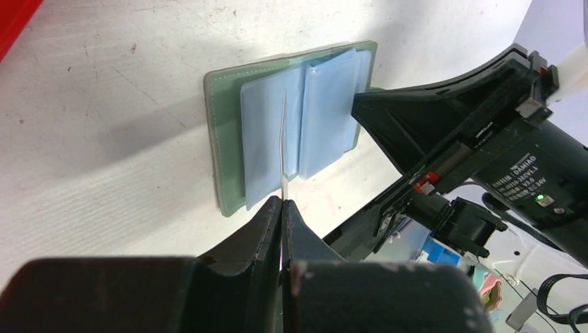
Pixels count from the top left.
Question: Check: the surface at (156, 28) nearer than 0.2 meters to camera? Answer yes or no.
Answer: yes

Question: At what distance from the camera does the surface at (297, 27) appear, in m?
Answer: 0.189 meters

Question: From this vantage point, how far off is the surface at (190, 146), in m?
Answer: 0.178 meters

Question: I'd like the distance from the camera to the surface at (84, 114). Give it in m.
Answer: 0.131 meters

